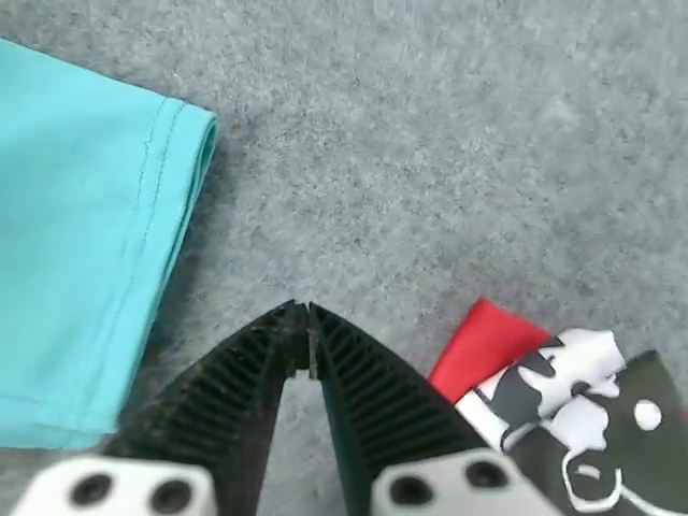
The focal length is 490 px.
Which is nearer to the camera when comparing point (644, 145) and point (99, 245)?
point (99, 245)

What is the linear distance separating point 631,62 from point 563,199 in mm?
72

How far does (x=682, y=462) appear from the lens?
0.634ft

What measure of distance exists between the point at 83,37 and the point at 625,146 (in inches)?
9.66

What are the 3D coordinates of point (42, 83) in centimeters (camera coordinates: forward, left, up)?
(18.8, 11.3, 6.4)

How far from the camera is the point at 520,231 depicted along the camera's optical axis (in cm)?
23.4

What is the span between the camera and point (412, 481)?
0.249 ft

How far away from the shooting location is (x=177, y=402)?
0.305 ft

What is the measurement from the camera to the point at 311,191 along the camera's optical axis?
21.4cm

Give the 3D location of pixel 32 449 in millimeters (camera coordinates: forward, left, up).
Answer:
(210, 131, -86)

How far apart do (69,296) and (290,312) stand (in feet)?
0.39

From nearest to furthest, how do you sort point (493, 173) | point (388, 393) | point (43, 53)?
point (388, 393)
point (43, 53)
point (493, 173)

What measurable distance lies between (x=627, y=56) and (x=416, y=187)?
0.394ft

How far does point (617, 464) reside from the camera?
0.19 m

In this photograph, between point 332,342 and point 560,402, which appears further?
point 560,402

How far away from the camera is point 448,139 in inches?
8.73

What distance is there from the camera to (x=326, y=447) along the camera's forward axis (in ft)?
0.76

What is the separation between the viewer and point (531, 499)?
0.07 meters

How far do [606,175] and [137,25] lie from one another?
0.22 metres

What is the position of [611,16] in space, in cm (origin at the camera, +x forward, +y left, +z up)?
(22.8, -12.7, 10.9)

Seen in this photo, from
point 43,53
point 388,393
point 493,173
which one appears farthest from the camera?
point 493,173

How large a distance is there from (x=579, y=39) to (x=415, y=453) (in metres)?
0.22

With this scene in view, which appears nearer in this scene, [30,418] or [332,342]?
[332,342]
